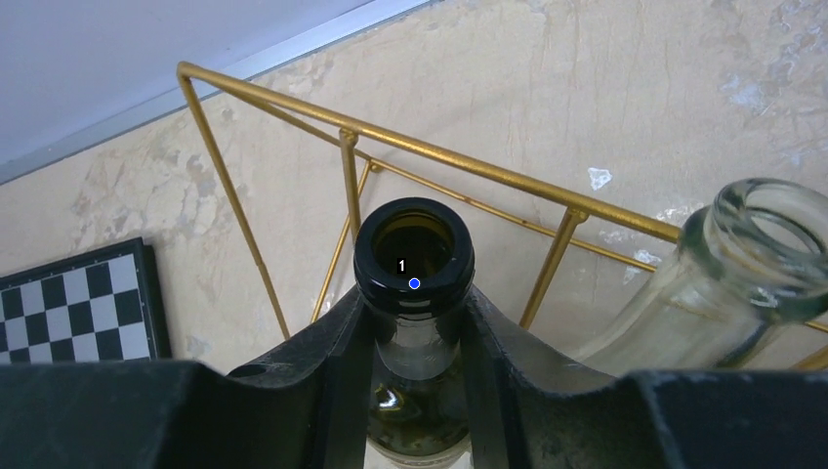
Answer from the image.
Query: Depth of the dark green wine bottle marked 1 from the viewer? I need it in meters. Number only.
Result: 0.103
